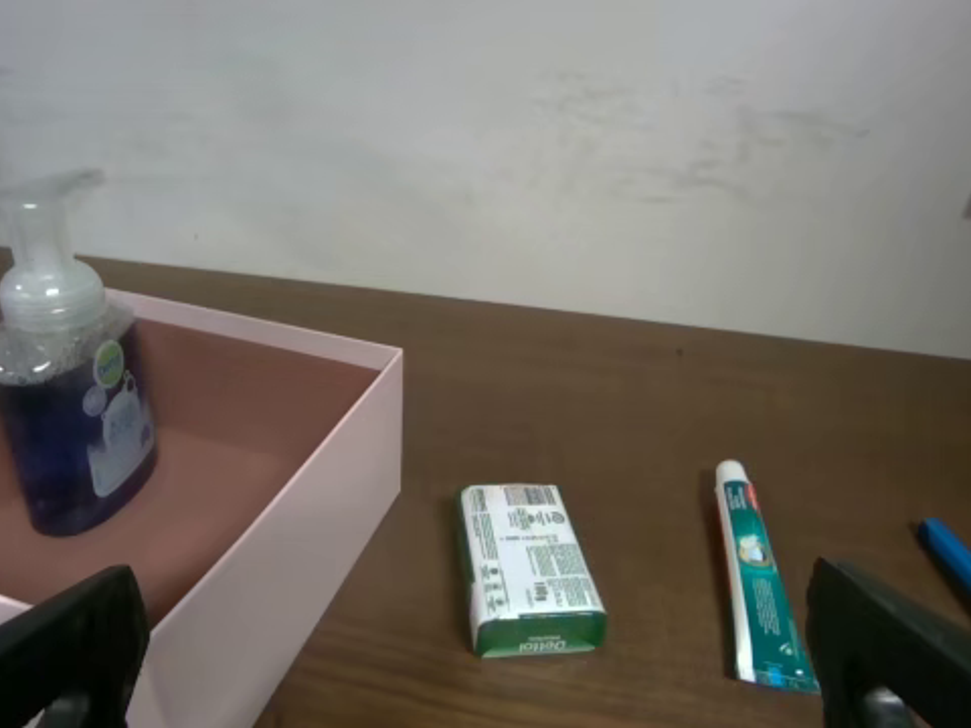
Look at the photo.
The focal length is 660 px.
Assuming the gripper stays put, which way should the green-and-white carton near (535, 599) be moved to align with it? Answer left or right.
left
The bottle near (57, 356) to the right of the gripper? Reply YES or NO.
NO
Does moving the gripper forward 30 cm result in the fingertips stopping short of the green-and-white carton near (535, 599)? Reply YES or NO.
NO
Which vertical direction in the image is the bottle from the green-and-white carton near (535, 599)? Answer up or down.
up
